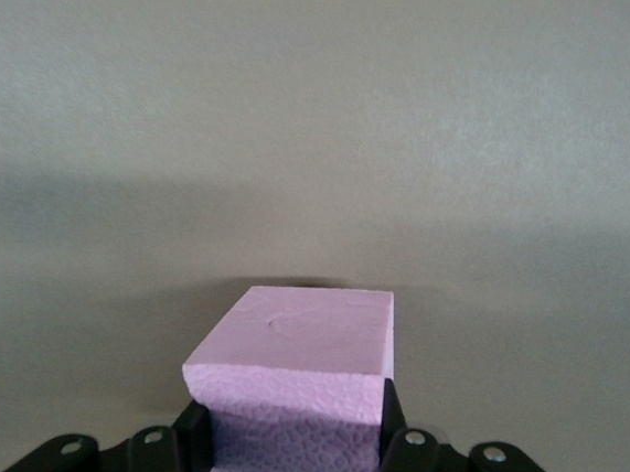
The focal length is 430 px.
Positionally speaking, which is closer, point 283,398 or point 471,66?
point 283,398

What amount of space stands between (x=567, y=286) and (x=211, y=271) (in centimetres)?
17.9

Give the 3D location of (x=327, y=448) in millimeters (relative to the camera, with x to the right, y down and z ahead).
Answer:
(4, 62, 123)

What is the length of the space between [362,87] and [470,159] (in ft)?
0.201

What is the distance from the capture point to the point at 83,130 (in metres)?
0.196

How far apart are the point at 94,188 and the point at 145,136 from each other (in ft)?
0.111

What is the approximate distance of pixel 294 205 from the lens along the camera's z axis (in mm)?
203

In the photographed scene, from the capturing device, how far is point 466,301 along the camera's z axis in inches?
8.37

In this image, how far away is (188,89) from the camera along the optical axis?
0.194m

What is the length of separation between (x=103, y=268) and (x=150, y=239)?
0.027 m

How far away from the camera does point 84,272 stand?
205 millimetres

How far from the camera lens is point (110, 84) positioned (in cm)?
19.3

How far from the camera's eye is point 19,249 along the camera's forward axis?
0.665 ft

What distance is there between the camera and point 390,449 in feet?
0.354

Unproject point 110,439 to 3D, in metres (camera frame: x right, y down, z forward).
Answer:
(-0.105, 0.105, 0.218)

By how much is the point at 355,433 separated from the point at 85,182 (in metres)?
0.163

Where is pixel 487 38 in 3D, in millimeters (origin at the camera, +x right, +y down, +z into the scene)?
(79, -90, 195)

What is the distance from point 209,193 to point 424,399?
15.2cm

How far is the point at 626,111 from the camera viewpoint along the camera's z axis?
7.92 inches

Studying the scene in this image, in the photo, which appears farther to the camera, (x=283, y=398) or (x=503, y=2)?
(x=503, y=2)

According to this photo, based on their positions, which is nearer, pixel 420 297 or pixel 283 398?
pixel 283 398
